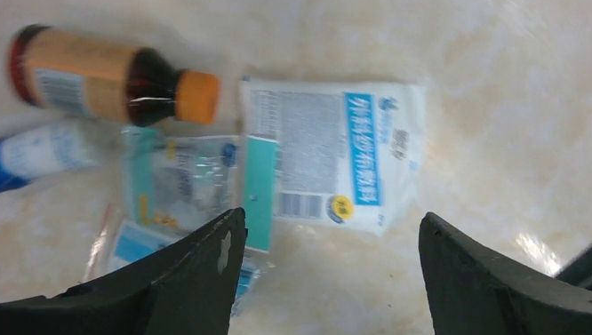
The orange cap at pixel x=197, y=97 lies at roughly 0.212 meters from the camera.
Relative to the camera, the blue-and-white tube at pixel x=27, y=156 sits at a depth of 0.232 meters.
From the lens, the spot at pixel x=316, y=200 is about 0.244 meters away.
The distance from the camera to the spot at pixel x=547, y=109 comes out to 0.236 meters.
